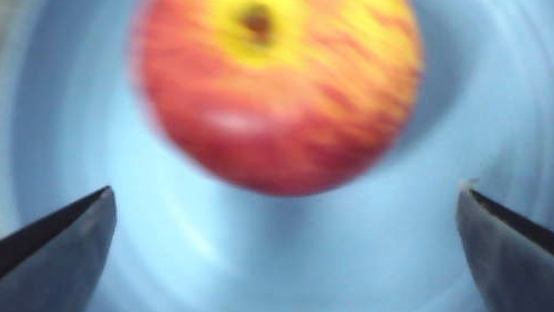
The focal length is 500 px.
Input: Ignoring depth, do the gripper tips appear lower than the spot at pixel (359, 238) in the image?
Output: no
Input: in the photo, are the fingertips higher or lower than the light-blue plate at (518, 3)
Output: lower
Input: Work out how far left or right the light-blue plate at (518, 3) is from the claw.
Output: right by 3.0 inches
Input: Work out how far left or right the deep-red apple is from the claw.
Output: left by 0.1 inches
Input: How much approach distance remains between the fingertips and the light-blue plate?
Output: 2.2 inches
